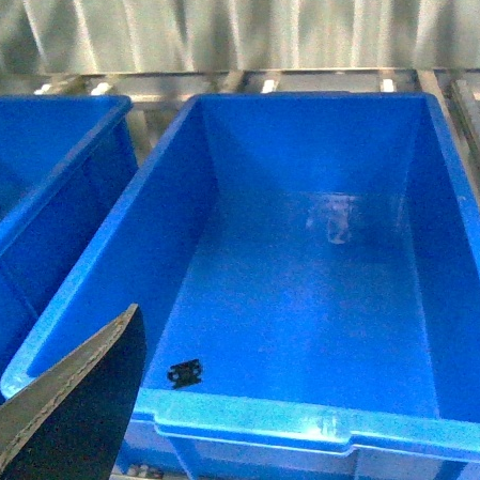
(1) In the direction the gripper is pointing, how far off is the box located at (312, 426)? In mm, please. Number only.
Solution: 79
